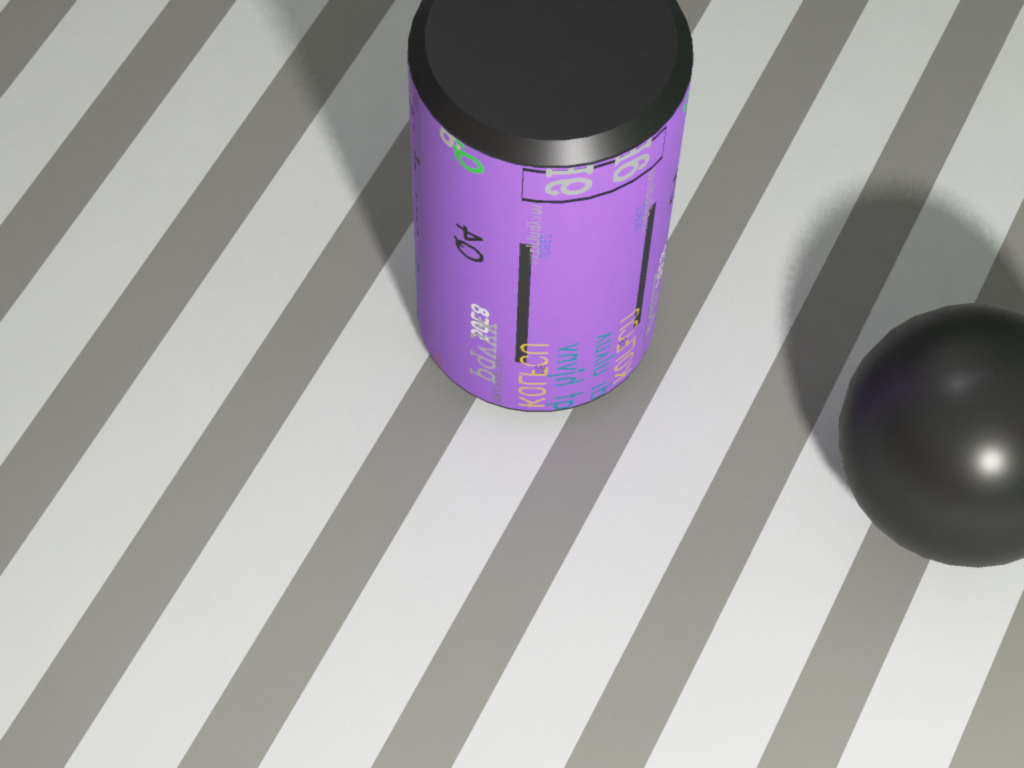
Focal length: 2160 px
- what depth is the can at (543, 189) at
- I'd say 19.2 inches.
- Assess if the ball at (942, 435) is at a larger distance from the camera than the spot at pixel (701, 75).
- No
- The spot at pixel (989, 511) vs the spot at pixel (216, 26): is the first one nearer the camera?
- Yes
